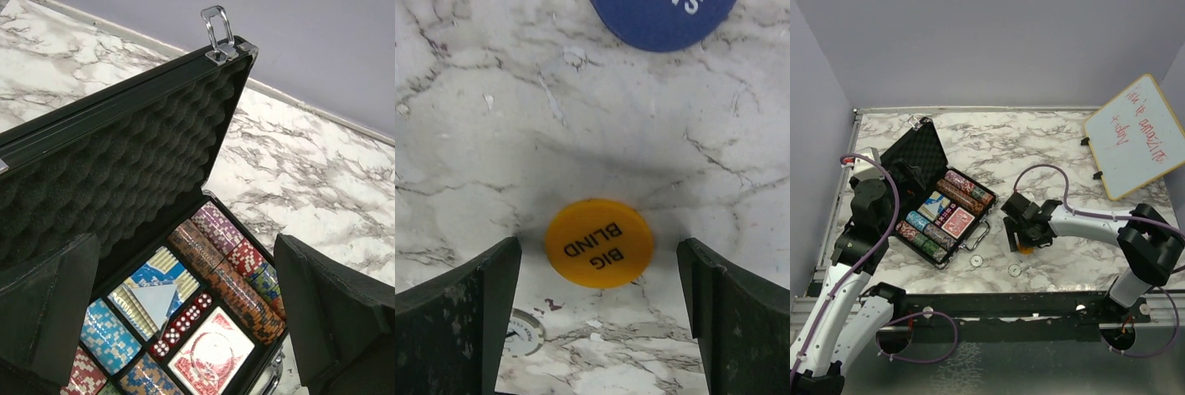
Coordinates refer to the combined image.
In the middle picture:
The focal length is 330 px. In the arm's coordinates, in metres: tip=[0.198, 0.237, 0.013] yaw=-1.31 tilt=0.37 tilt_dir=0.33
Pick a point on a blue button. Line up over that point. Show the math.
Blue button: pixel (664, 21)
Where the gripper would land: (604, 246)
Gap right in the image ≈ 0.022 m
Gap up in the image ≈ 0.089 m
Image right, in the arm's axes = (cos(yaw), sin(yaw)) = (cos(-1.31), sin(-1.31)) = (0.258, -0.966)
Image up, in the arm's axes = (-sin(yaw), cos(yaw)) = (0.966, 0.258)
Move = gap right · image right + gap up · image up = 0.022 · (0.258, -0.966) + 0.089 · (0.966, 0.258) = (0.092, 0.002) m
Target = tip + move = (0.198, 0.237) + (0.092, 0.002) = (0.290, 0.239) m
Distance to move = √(0.092² + 0.002²) = 0.092 m
Already lined up (within 0.02 m)? 0.092 ≥ 0.02, so no
